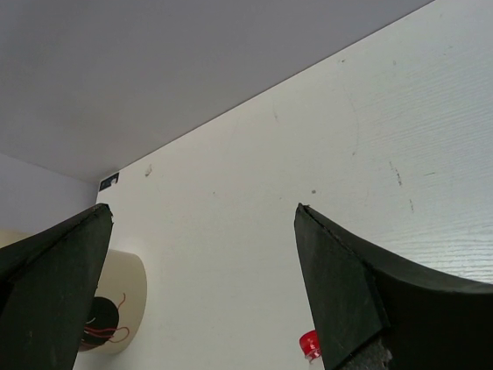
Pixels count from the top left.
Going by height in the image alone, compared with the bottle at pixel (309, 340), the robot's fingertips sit higher.
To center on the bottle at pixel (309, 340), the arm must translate right.
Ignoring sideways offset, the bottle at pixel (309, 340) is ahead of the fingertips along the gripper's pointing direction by 0.011 m.
